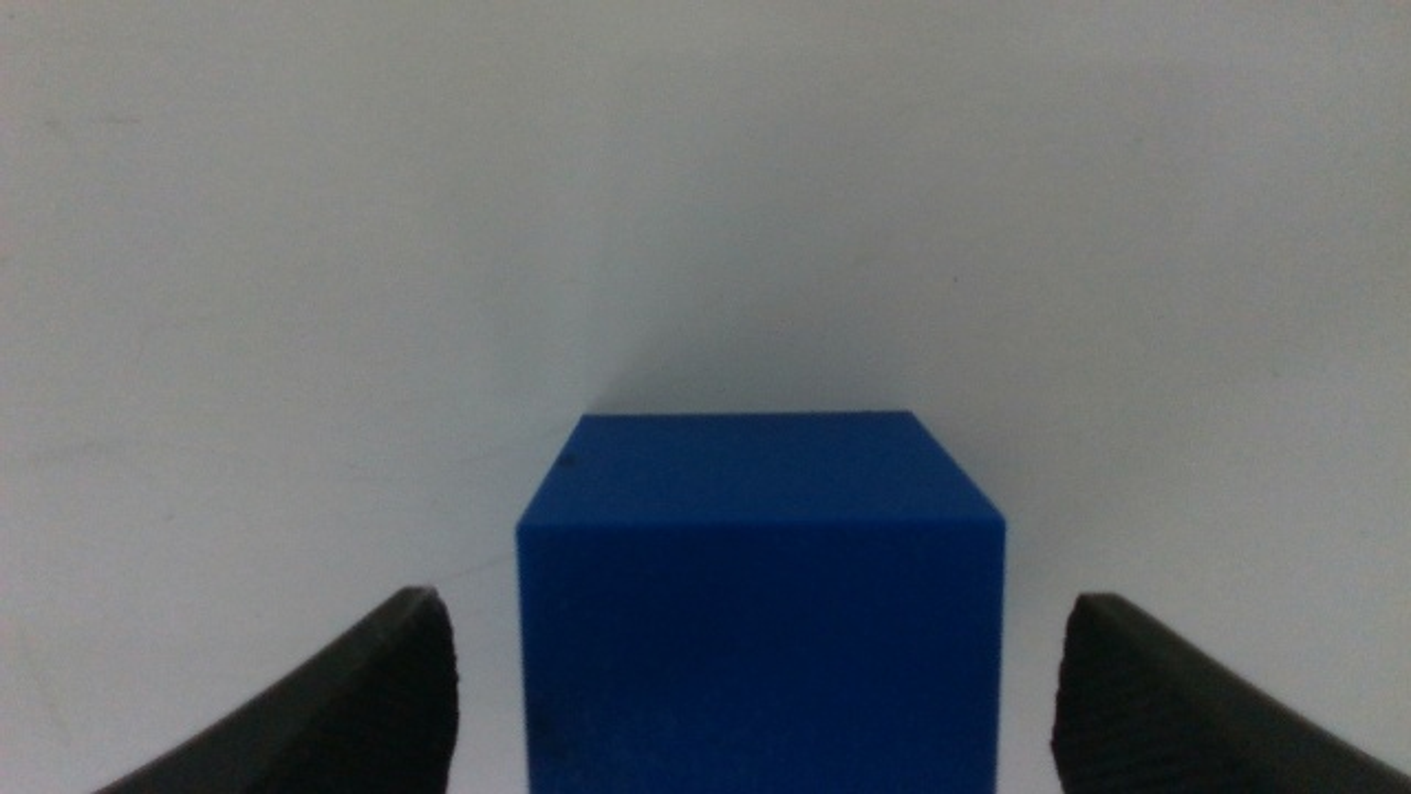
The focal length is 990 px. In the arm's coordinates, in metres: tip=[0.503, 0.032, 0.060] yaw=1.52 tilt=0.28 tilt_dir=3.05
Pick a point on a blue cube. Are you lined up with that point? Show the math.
Blue cube: at (761, 618)
Going straight down, the gripper lands at: (752, 671)
Error right in the image ≈ 0.001 m
Error up in the image ≈ 0.009 m
Image right, in the arm's axes = (cos(yaw), sin(yaw)) = (cos(1.52), sin(1.52)) = (0.051, 0.999)
Image up, in the arm's axes = (-sin(yaw), cos(yaw)) = (-0.999, 0.051)
Move = error right × image right + error up × image up = 0.001 × (0.051, 0.999) + 0.009 × (-0.999, 0.051) = (-0.009, 0.001) m
Target = tip + move = (0.503, 0.032) + (-0.009, 0.001) = (0.494, 0.033) m
Distance to move = √((-0.009)² + 0.001²) = 0.009 m
Lined up (within 0.02 m)? 0.009 < 0.02, so yes
